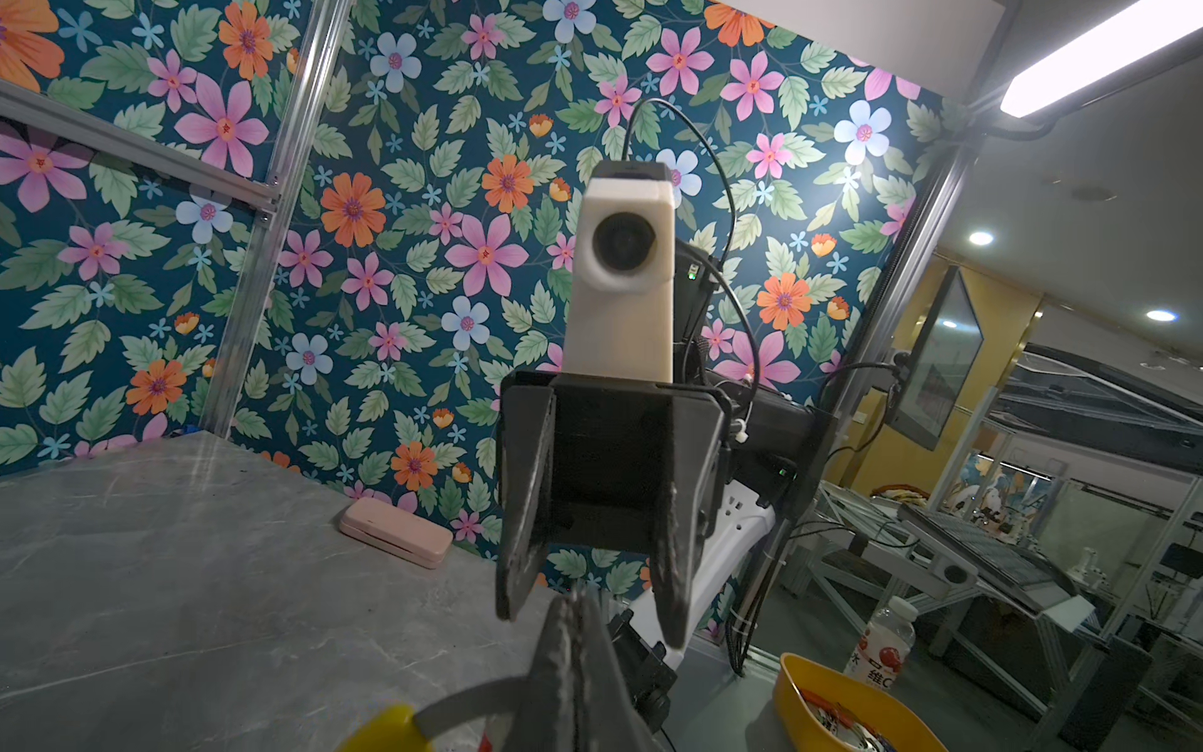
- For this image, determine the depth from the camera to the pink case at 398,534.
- Around 64.7 cm.
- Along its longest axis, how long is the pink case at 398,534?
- Looks like 17.1 cm.
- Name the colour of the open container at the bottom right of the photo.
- The open container at the bottom right is yellow.
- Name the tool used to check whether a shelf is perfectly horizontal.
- A spirit level
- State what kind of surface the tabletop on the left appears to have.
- Grey with a marble-like pattern
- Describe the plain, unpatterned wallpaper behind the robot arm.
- The wallpaper isn't plain; it is covered with colourful flowers and leaves on a dark teal background.
